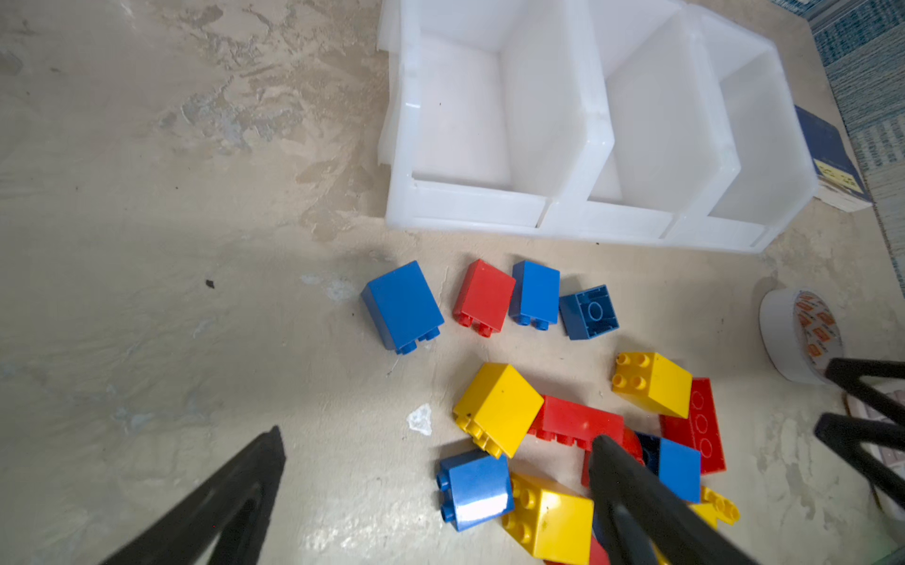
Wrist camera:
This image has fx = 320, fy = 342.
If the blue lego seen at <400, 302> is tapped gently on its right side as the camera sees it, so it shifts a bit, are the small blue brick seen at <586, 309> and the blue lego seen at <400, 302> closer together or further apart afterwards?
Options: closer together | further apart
further apart

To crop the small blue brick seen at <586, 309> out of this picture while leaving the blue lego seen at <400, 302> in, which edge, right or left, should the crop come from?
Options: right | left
right

